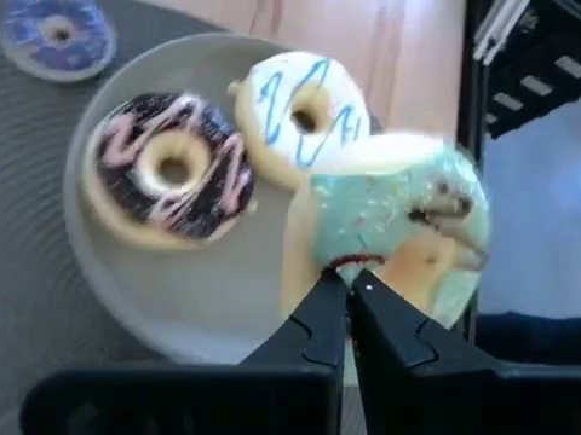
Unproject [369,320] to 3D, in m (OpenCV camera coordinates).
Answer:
(0.016, 0.021, 0.078)

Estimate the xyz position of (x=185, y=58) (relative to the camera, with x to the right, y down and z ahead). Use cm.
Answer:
(-6.1, -9.2, 23.1)

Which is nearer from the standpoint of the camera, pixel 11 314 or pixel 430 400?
pixel 430 400

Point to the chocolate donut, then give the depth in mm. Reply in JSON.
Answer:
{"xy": [172, 166], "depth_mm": 209}

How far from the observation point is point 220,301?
0.218m

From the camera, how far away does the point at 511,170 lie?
1.121 m

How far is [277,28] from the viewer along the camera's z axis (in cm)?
28.0

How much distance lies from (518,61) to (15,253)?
53.6 cm

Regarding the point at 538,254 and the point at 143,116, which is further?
the point at 538,254

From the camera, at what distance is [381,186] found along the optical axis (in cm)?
10.6

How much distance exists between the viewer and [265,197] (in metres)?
0.242

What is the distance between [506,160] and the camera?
112.3 centimetres

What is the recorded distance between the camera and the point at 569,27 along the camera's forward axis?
1.371 feet

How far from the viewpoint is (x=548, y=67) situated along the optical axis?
18.18 inches

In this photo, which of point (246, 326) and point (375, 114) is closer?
point (246, 326)

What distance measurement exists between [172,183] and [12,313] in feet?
0.312

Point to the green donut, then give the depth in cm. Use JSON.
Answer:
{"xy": [398, 230], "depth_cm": 10.9}

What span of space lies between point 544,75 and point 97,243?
53.3 cm

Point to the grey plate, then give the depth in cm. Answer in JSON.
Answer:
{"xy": [168, 302], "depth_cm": 20.6}

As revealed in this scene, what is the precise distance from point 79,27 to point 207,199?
117 mm
